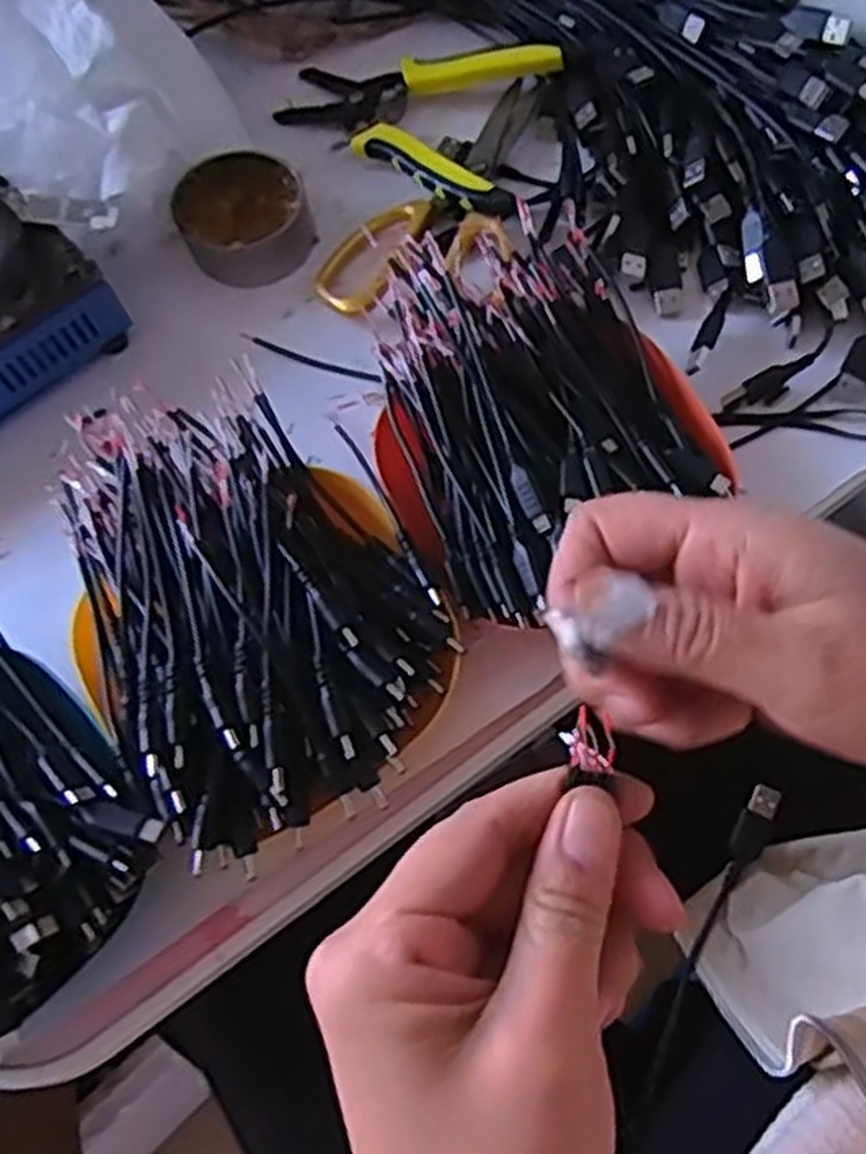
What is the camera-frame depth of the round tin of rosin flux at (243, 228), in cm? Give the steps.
Edge pixels: (172, 219), (314, 219)
Real size across the line of sight ≈ 7.1 cm
Size in the image = 314 - 172 = 142 px
Focal length ≈ 980 px
Distance from the camera = focal length × real size / size in the image = 980 × 7.1 / 142 = 49.0 cm
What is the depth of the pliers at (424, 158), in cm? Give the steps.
Edge pixels: (300, 73), (560, 71)
Real size across the line of sight ≈ 13.8 cm
Size in the image = √((560 - 300)² + (73 - 71)²) = 260 px
Distance from the camera = focal length × real size / size in the image = 980 × 13.8 / 260 = 52.0 cm
